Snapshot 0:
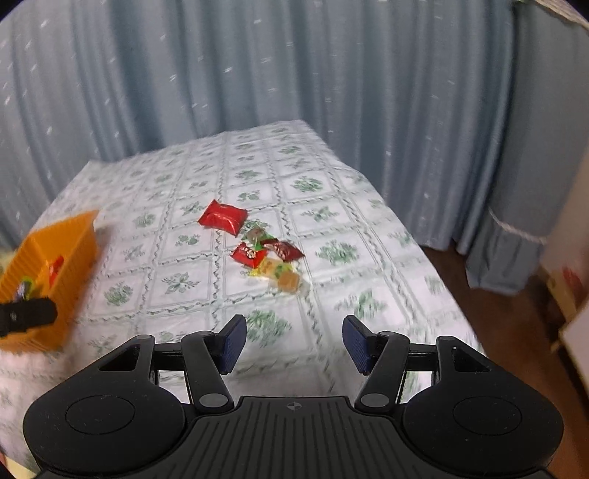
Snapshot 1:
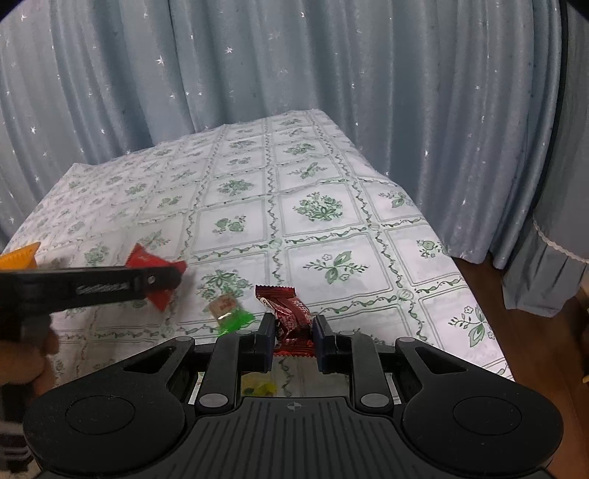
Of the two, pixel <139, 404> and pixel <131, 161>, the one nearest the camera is pixel <139, 404>.
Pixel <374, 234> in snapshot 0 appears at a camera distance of 36.5 cm.
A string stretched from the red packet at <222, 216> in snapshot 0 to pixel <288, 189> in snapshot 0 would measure 13.6 cm.
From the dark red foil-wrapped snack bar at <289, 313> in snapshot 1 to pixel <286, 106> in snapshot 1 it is 65.7 cm.
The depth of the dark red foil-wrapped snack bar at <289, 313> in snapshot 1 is 14.3 cm.
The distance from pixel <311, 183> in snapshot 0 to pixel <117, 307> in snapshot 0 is 37.3 cm.
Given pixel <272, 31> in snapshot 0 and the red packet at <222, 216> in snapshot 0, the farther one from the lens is pixel <272, 31> in snapshot 0.
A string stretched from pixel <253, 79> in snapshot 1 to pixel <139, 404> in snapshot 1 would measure 76.8 cm.
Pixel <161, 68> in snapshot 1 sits 51.5 cm from the camera.
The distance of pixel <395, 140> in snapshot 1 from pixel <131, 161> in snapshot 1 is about 77.2 cm.
